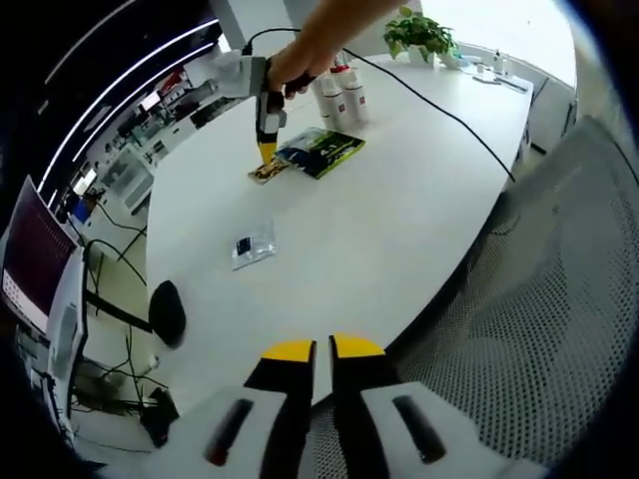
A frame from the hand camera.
- What is the depth value of the gold sachet at 268,173 (mm)? No need to be exact. Write numbers in words.
- Three hundred fifty-nine millimetres
- Distance from the gold sachet at 268,173 to the green-black sachet at 326,151 (mm)? No need to be exact. Write numbers in words.
- One hundred twelve millimetres
- How far is the green-black sachet at 326,151 from where the picture was taken (mm)? No need to be exact. Write numbers in words.
- Three hundred forty-six millimetres
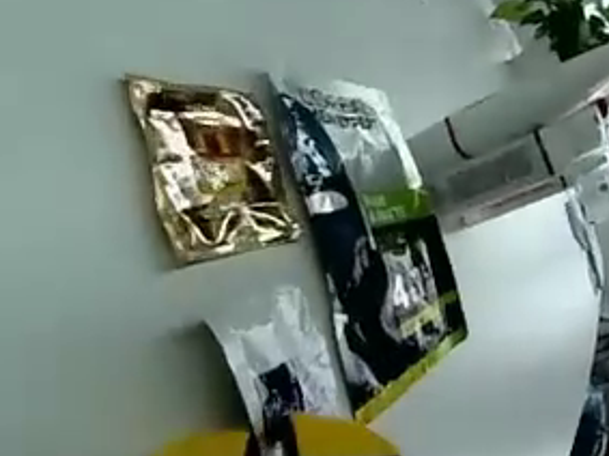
- What is the depth value of the point at 183,364 (mm)? No need to be exact. Write numbers in words.
- One hundred twenty-six millimetres
- Distance from the point at 444,192 to the point at 306,35 (mm)? No need to be exact. Write numbers in words.
- One hundred twenty-two millimetres
- How far is the point at 192,171 from where the picture was taken (mm)? No need to be exact. Write numbers in words.
- One hundred forty-three millimetres
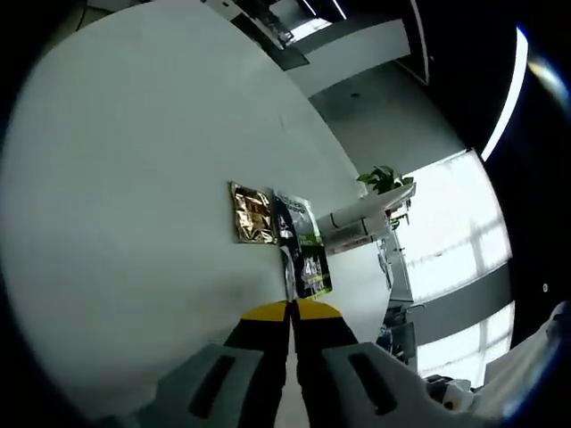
- What is the depth value of the point at 391,96 (mm)? No need to be exact. Write numbers in words.
- Two thousand four hundred thirty-one millimetres
- Distance from the point at 196,91 to the point at 170,317 (mm)? No need to be exact. Write numbers in words.
- Two hundred forty-eight millimetres
- How far is the point at 186,173 from where the picture was taken (mm)? No need to be exact. Write numbers in words.
- One hundred forty-five millimetres
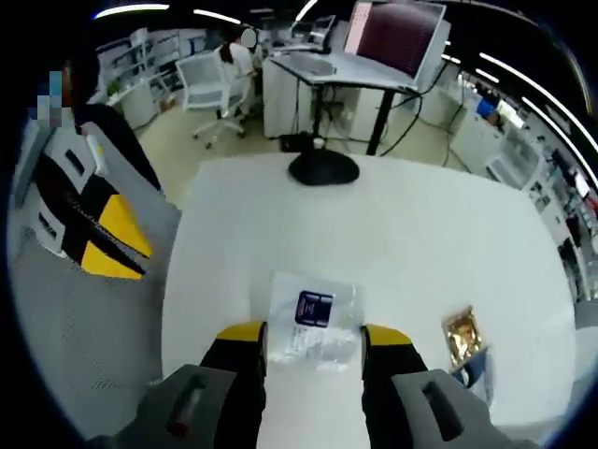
- What is the depth value of the gold sachet at 460,335 (mm)? No need to be exact. Write numbers in words.
- One hundred sixty-five millimetres
- Distance from the point at 369,259 to the table at 420,243 (mm)? No need to be exact. Write numbers in words.
- Eighty-four millimetres
- How far is the table at 420,243 from where the picture was taken (mm)? No need to be exact. Write numbers in words.
- Two hundred thirty-five millimetres
